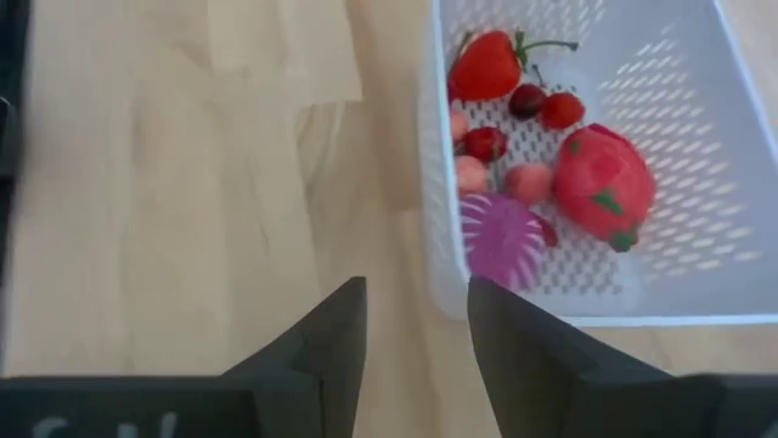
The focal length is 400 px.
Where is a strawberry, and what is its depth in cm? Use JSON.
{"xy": [563, 111], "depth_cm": 23.3}
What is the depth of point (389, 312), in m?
0.210
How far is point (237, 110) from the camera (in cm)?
23.9
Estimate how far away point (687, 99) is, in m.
0.220
